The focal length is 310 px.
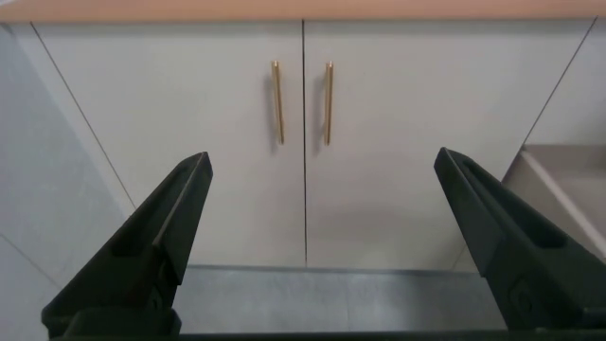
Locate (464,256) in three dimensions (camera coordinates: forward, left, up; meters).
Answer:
(0.795, -0.429, -0.215)

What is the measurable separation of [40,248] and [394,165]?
25.47 inches

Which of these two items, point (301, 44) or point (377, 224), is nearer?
point (301, 44)

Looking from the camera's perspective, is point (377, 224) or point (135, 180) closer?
point (135, 180)

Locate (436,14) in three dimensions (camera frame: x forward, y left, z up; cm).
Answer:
(40.2, -18.0, 21.3)

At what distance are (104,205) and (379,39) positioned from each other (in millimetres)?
633

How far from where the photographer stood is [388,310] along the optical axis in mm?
868

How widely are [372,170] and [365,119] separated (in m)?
0.122

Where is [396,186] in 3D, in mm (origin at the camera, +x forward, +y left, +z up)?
(639, -199, -25)

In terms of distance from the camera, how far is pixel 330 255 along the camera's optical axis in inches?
32.02

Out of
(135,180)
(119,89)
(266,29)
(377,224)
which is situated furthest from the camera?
(377,224)

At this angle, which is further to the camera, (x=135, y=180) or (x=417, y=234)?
(x=417, y=234)

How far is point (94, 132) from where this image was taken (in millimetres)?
551

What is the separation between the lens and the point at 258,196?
2.176 feet

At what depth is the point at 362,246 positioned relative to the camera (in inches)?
31.05

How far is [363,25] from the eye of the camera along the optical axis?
42.5 centimetres

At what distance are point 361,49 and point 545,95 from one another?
0.325 meters

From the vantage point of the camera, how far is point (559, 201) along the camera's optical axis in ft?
1.646

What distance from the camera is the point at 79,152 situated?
22.54 inches

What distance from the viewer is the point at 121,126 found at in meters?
0.543

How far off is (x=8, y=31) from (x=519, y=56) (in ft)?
2.479

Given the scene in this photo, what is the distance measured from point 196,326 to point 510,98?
90.4 centimetres

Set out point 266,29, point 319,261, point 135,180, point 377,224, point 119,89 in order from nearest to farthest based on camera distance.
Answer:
1. point 266,29
2. point 119,89
3. point 135,180
4. point 377,224
5. point 319,261
